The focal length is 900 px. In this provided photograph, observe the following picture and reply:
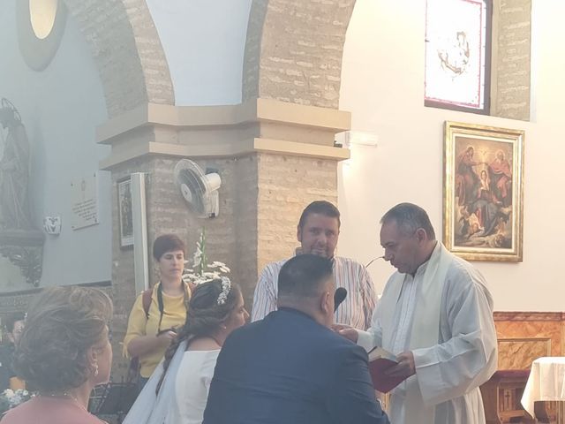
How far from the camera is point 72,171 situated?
1042 cm

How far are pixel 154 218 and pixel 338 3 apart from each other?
260 cm

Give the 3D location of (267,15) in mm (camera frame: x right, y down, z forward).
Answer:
(-129, -1739, 7977)

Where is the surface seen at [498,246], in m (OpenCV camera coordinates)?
(2.43, 0.38, 10.15)

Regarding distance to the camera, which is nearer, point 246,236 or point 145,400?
point 145,400

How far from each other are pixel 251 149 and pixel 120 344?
224cm

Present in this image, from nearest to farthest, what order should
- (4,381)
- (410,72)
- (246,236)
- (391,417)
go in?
(391,417), (4,381), (246,236), (410,72)

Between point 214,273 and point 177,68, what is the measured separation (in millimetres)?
2170

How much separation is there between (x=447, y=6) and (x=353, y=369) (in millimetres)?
8508

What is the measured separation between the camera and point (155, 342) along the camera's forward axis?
5.95 meters

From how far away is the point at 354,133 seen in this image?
9.05 meters

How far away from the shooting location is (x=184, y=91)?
8094mm

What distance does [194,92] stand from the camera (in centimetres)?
812

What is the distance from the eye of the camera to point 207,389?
3.62 m

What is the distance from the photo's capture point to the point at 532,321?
10.4 meters

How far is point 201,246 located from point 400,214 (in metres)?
3.13

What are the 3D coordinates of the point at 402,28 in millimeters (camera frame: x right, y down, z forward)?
(1271, -1946, 9570)

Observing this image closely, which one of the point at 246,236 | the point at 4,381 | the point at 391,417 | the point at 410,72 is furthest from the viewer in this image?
the point at 410,72

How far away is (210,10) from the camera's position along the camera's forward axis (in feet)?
26.8

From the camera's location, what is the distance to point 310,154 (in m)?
8.00

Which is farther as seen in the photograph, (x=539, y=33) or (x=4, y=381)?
(x=539, y=33)

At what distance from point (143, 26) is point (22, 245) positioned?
14.1 feet

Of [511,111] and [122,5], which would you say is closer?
[122,5]
